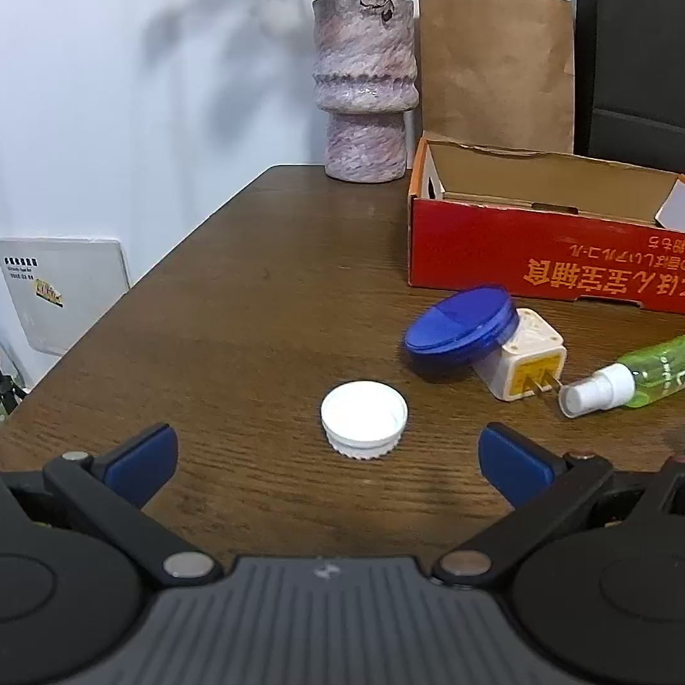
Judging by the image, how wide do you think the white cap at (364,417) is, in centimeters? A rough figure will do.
The white cap at (364,417): about 4 cm.
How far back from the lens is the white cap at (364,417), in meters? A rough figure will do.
The white cap at (364,417) sits about 0.22 m away.
